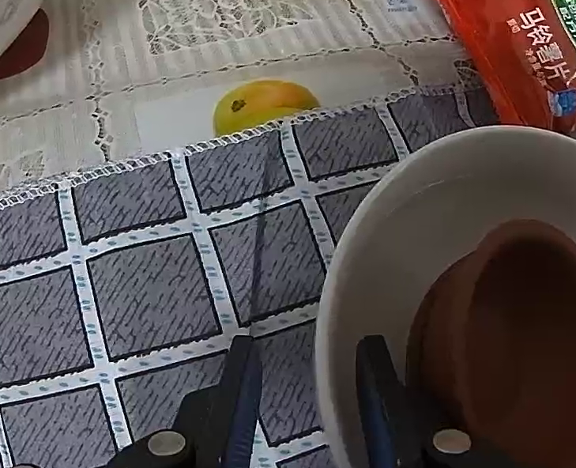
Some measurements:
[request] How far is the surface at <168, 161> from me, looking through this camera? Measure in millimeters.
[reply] 165
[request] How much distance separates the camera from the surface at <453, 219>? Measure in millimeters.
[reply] 131
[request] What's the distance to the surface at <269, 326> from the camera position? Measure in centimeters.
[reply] 15.2
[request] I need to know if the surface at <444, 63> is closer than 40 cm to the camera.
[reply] Yes
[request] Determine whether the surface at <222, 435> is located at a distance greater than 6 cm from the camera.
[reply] Yes
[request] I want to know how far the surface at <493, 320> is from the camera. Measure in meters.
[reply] 0.121
